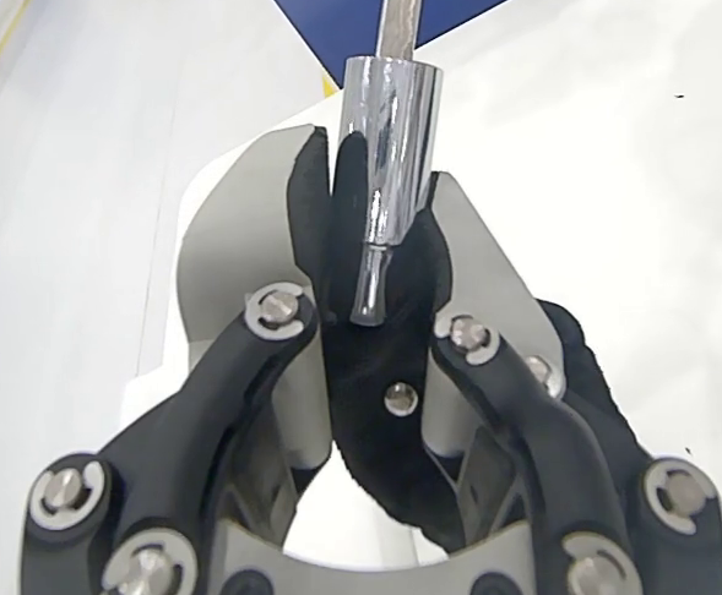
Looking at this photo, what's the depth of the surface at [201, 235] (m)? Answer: Approx. 0.099 m.
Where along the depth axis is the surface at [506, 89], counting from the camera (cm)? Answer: Approx. 49.6 cm.
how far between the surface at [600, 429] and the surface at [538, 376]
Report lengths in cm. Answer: Approx. 1.1 cm.
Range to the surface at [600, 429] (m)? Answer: Approx. 0.085 m.
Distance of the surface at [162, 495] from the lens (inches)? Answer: Approx. 2.8 in.
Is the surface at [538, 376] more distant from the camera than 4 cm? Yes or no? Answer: Yes.
